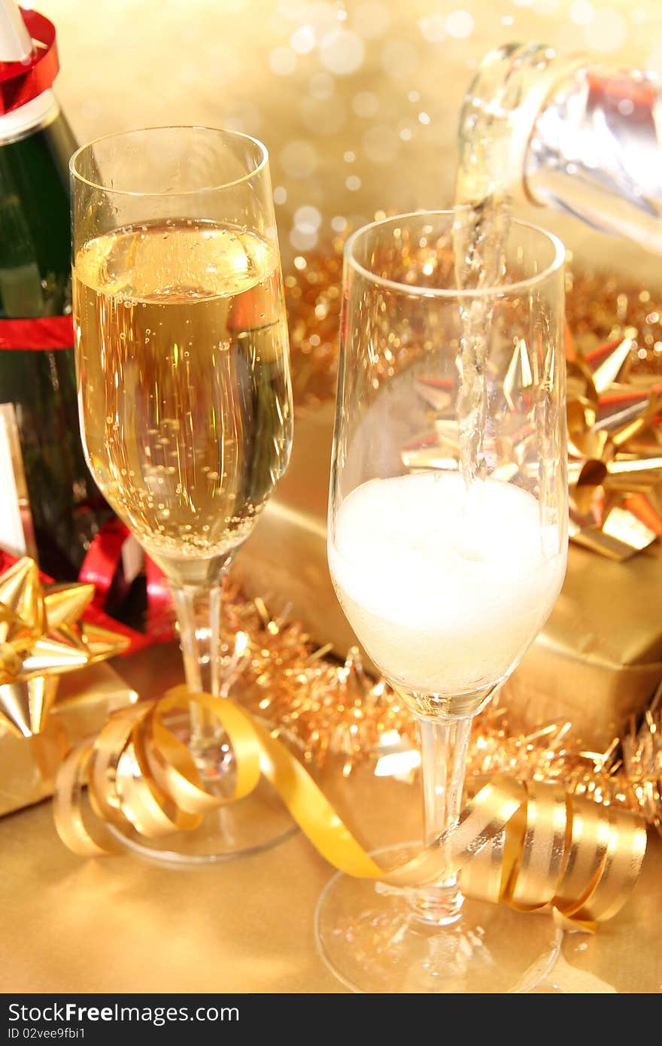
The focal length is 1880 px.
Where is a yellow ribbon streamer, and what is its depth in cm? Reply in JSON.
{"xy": [480, 845], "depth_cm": 50.7}
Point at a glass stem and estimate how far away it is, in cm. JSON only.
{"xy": [442, 807], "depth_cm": 51.3}
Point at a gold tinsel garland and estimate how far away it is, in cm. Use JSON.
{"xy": [386, 723], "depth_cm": 58.9}
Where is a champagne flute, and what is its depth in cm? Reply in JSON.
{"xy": [447, 557], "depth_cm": 45.0}
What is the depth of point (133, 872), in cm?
54.8
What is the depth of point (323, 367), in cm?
77.1
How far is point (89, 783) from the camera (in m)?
0.55
